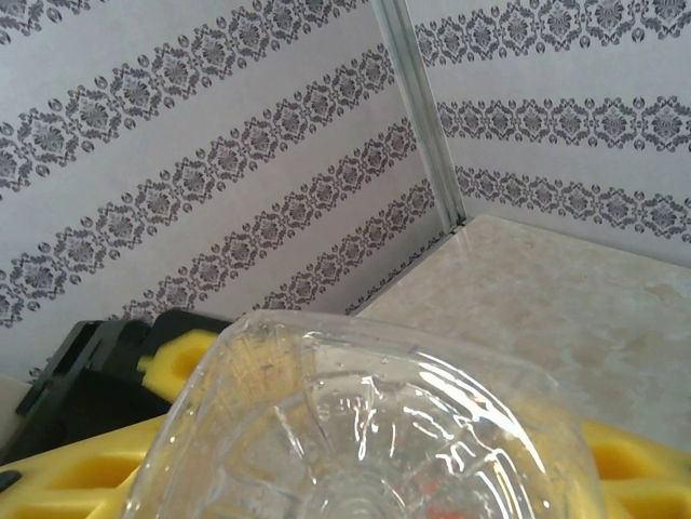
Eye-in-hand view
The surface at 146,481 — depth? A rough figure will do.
about 62 millimetres
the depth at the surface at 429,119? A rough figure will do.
about 795 millimetres
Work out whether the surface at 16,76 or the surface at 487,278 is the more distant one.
the surface at 487,278
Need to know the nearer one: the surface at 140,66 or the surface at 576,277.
the surface at 140,66
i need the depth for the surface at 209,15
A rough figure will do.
about 568 millimetres
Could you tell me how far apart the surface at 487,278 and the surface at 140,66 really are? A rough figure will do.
about 600 millimetres
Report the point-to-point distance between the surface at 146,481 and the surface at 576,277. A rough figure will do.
about 692 millimetres
